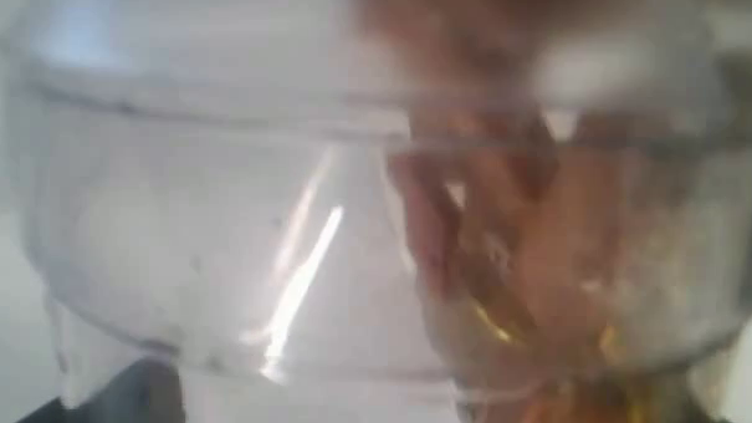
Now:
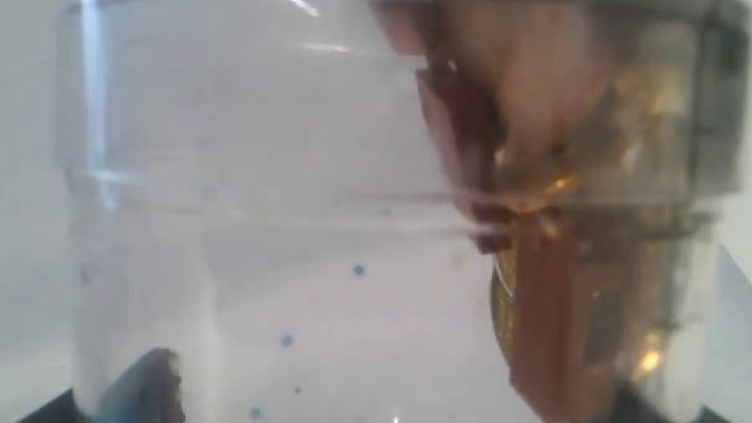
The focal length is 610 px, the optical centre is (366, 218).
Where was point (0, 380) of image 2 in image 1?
out of view
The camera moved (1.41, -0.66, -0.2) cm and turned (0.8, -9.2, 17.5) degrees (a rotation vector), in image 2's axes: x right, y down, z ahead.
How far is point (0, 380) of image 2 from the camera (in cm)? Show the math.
In image 1: out of view, so can't triangulate
Depth ≈ 39.4 cm
